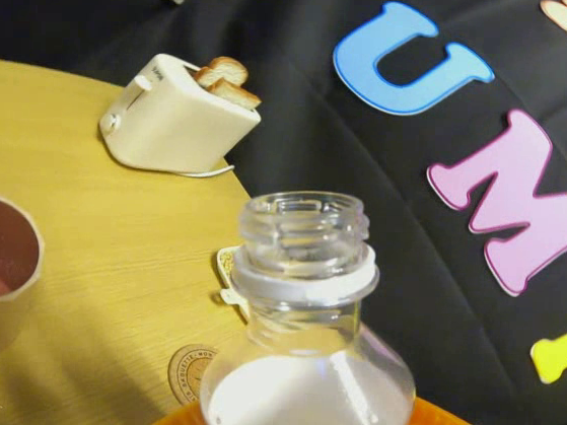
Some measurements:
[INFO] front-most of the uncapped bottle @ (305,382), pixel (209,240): the uncapped bottle @ (305,382)
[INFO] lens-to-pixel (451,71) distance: 0.60 metres
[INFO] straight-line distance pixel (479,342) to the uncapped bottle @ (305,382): 0.70 metres
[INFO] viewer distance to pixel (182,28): 0.87 metres
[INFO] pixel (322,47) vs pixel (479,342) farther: pixel (322,47)
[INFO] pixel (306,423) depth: 0.07 metres
